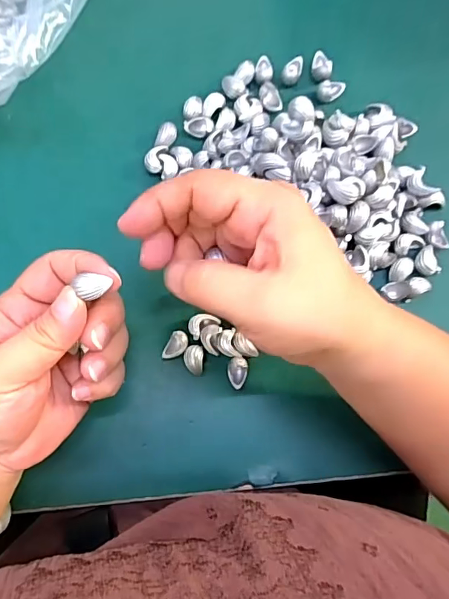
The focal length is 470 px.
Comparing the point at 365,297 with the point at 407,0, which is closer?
the point at 365,297

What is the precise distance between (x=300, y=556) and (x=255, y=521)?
26mm

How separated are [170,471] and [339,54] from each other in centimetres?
31.4

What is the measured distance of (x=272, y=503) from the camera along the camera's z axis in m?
0.219

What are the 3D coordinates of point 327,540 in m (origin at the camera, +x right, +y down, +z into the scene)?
(0.043, 0.105, 0.195)

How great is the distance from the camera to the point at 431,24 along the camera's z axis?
397mm

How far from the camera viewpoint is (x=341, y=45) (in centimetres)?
38.3

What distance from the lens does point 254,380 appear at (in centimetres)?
30.5

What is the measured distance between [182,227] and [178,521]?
15.4 centimetres

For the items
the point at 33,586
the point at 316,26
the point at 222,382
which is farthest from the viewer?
the point at 316,26

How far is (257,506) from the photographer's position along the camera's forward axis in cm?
21.6

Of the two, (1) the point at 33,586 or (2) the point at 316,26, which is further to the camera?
(2) the point at 316,26

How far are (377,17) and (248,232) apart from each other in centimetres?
26.2

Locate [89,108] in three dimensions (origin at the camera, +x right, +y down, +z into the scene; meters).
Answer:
(-0.098, -0.130, 0.342)

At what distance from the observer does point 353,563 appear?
183mm

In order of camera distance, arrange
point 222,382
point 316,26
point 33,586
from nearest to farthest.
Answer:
point 33,586 → point 222,382 → point 316,26

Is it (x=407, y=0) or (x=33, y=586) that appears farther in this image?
(x=407, y=0)

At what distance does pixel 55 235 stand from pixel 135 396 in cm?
12.4

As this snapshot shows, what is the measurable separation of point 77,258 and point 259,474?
177 millimetres

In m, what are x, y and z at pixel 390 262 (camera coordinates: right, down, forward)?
(0.104, -0.019, 0.336)

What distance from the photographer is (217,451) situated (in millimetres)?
292

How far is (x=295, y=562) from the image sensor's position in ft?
0.599

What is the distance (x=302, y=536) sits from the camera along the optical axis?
0.647 feet
